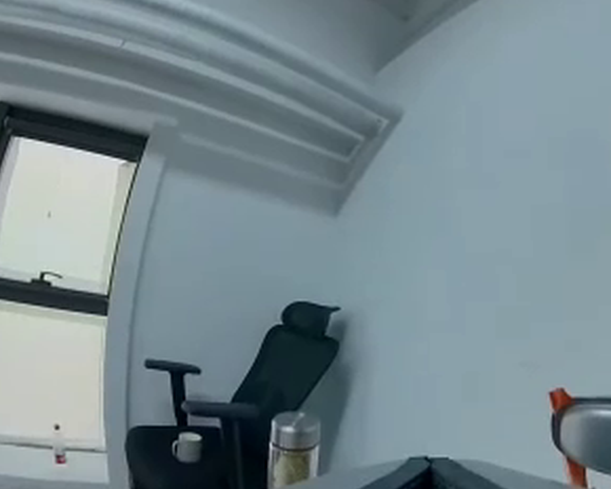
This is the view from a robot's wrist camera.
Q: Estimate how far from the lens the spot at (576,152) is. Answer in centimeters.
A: 62.4 cm, roughly.
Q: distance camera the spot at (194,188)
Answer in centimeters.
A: Approximately 166.5 cm.
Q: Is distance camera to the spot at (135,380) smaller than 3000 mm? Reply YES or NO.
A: YES
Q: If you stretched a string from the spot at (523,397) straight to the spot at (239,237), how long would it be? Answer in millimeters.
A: It's about 1474 mm.
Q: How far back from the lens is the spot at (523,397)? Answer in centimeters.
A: The spot at (523,397) sits about 59.2 cm away.
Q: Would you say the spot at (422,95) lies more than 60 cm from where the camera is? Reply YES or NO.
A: YES
